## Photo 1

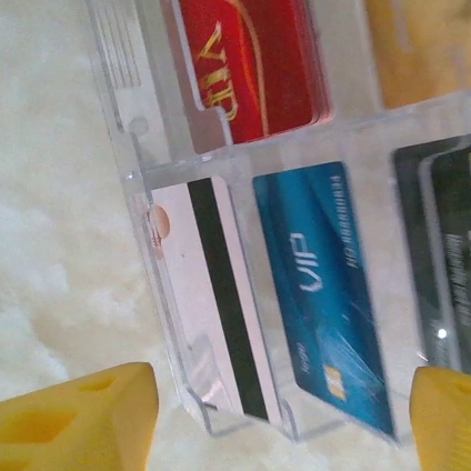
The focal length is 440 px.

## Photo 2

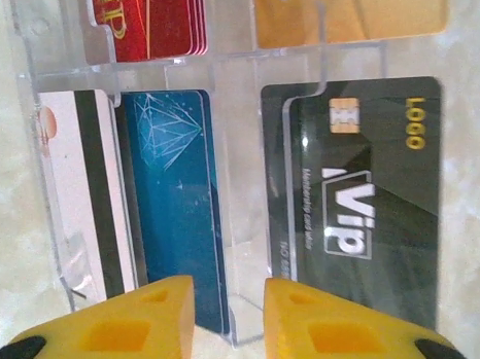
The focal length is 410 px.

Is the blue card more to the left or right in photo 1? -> Right.
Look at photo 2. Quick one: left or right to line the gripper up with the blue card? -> Left.
